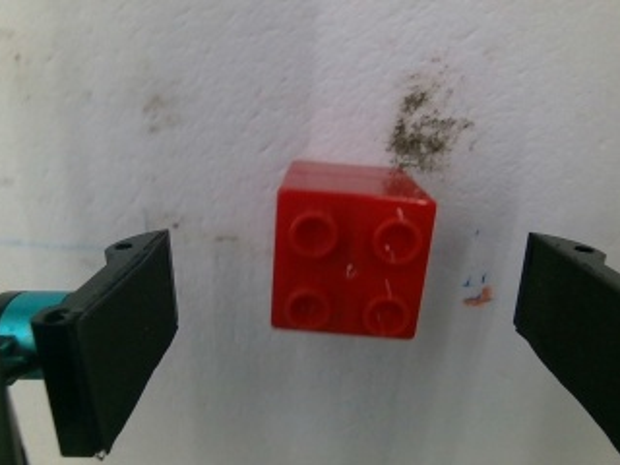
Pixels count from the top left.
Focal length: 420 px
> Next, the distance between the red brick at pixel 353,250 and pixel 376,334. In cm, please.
1.9cm.
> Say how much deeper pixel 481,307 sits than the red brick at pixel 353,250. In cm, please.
4.0cm.
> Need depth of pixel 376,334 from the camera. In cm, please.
9.0cm.
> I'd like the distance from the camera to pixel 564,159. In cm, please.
11.5cm.
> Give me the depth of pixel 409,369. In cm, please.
13.5cm.
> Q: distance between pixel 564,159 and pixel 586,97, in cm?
1.6cm.
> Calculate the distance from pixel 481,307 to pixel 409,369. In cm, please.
3.0cm.
